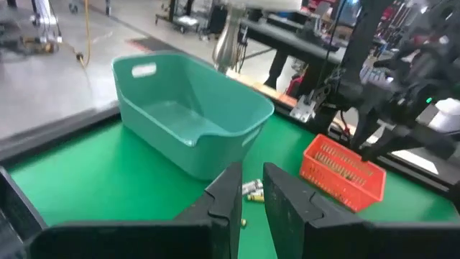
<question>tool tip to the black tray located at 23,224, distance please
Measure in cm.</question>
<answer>27.5 centimeters.</answer>
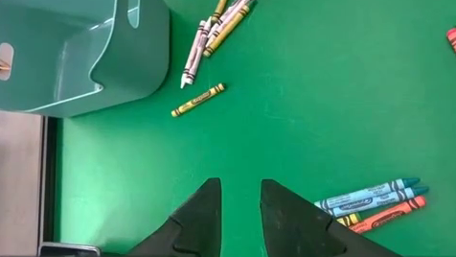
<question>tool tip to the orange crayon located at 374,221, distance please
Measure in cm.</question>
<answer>20.8 centimeters.</answer>
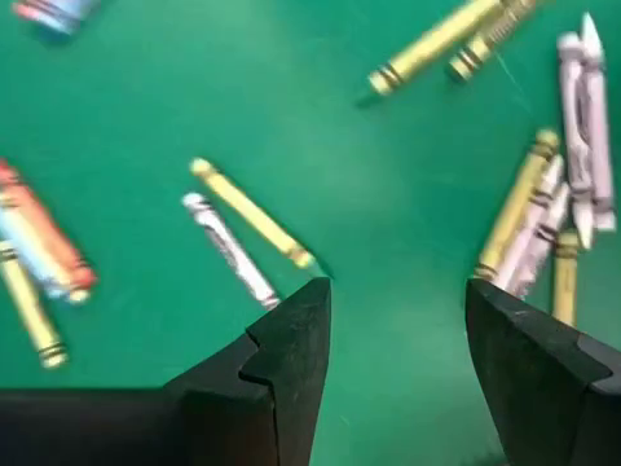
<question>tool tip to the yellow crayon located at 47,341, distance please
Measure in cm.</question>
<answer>23.5 centimeters.</answer>
